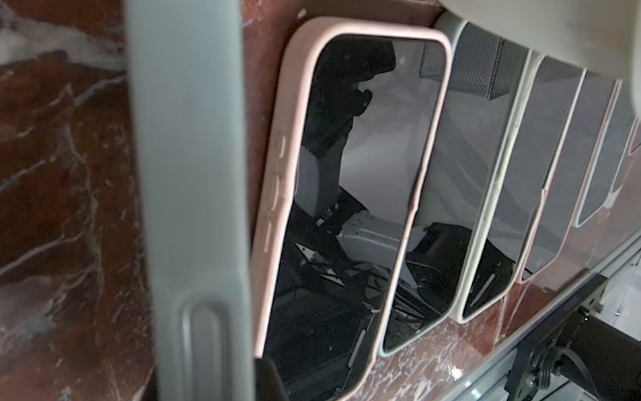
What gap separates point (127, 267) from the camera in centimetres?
11.9

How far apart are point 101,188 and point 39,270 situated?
0.076ft

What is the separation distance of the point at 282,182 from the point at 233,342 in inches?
3.43

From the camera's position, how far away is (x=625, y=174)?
0.529 metres

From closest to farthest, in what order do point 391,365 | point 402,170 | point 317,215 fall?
point 317,215 < point 402,170 < point 391,365

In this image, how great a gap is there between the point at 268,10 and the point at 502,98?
0.141 m

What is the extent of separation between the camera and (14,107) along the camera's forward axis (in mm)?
80

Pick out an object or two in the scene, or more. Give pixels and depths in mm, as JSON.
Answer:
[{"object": "pink case", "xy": [354, 215], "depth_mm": 172}]

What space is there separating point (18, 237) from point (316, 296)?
0.107 m

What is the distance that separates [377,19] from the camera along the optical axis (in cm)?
15.6

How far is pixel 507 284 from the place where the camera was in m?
0.332

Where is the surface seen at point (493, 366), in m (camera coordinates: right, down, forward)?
(0.133, 0.122, 0.437)

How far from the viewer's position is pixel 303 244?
15.7cm

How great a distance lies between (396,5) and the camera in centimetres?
16.0

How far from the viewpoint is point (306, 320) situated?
17.6 cm

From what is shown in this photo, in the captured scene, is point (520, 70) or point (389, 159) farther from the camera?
point (520, 70)

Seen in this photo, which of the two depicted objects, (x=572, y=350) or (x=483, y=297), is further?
(x=572, y=350)

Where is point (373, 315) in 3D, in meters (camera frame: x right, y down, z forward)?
(0.020, 0.044, 0.213)
